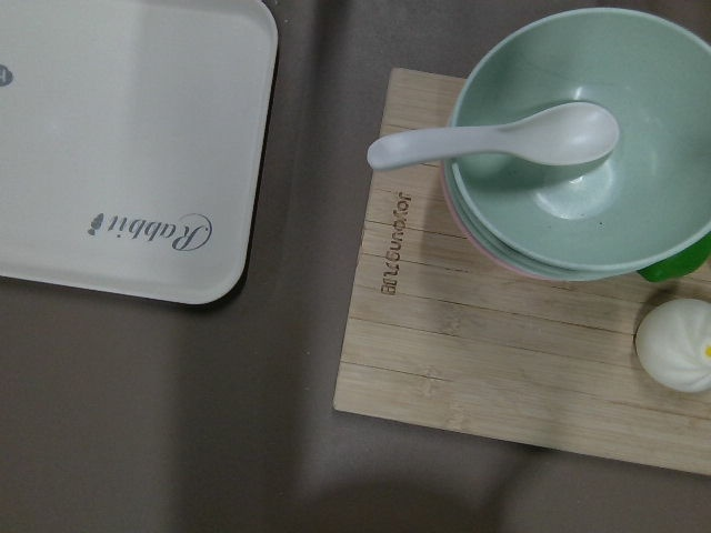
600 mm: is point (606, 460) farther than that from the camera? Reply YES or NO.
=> NO.
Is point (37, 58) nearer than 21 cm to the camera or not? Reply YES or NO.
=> NO.
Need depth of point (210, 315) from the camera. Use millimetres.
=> 364
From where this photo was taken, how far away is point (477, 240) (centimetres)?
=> 28
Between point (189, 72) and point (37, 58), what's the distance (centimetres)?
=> 11
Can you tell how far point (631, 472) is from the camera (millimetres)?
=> 354
